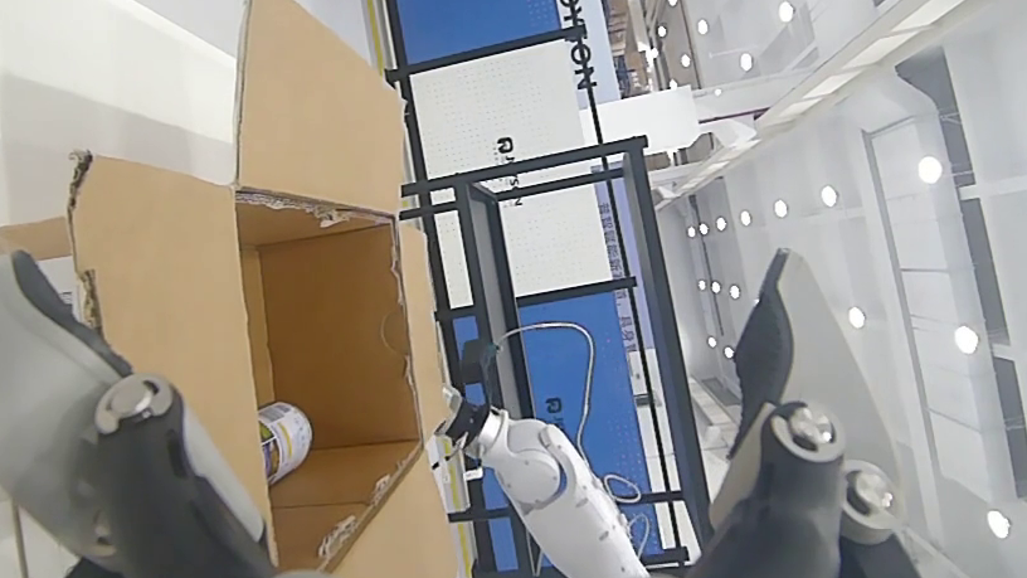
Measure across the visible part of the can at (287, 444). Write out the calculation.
True span: about 5.9 cm
Edges: (281, 401), (291, 471)
Span in the image = sqrt((291 - 281)^2 + (471 - 401)^2) = 71 px
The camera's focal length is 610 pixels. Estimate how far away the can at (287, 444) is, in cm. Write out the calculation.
Distance from the camera = focal length * true span / span in the image = 610 * 5.9 / 71 = 50.7 cm
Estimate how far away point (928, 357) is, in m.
4.59
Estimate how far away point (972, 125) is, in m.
4.06
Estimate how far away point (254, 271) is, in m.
0.62
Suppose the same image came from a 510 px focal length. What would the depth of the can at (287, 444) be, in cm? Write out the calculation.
Distance from the camera = focal length * true span / span in the image = 510 * 5.9 / 71 = 42.4 cm
